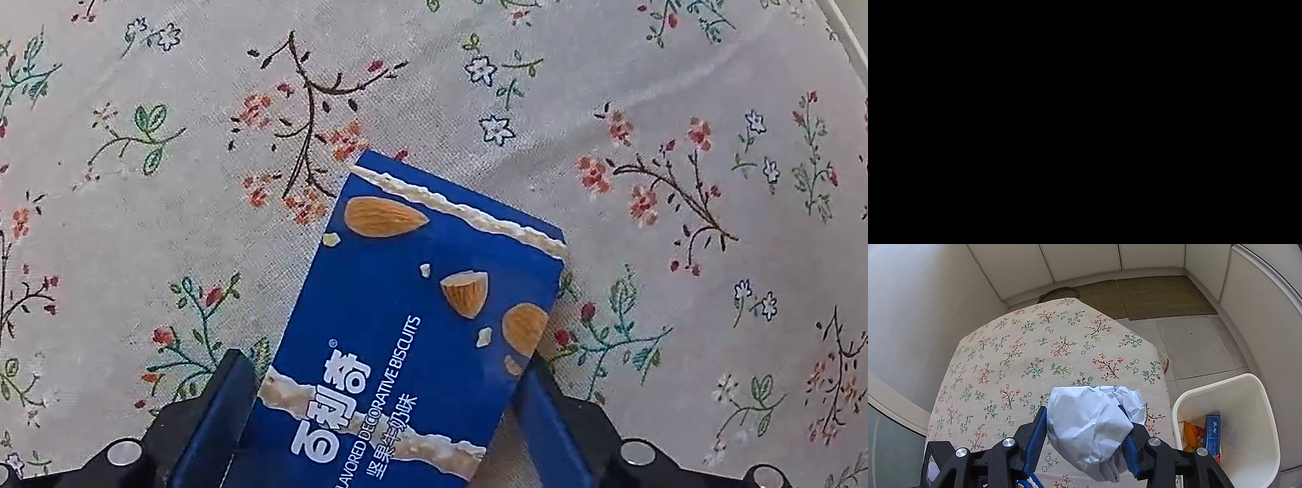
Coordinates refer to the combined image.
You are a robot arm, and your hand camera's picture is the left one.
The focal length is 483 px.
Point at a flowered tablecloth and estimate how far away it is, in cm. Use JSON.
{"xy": [151, 81], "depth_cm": 13.1}
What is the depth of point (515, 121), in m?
0.129
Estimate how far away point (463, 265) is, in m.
0.109
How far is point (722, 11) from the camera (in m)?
0.134
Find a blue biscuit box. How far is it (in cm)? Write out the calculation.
Position in the image: (408, 370)
Opposite edges: (283, 336), (499, 425)
Size in the image = sqrt((499 - 283)**2 + (425 - 336)**2) = 234 px
Real size ~ 5.4 cm
Distance from the camera = focal length * real size / size in the image = 483 * 5.4 / 234 = 11.1 cm
